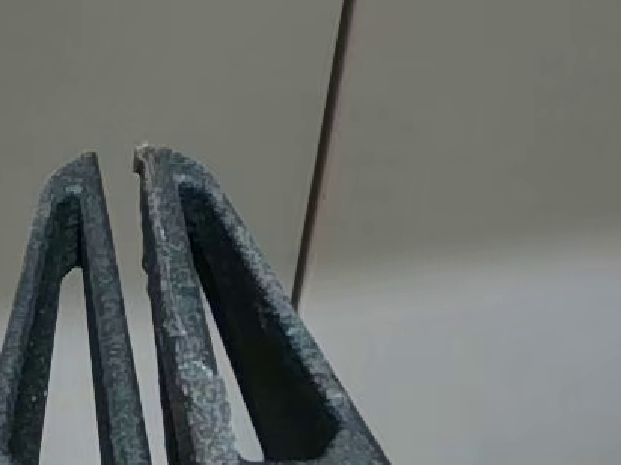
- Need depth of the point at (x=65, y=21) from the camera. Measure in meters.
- 0.224 m
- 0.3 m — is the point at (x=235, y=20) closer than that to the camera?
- yes
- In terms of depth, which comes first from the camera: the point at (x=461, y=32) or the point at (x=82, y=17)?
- the point at (x=82, y=17)
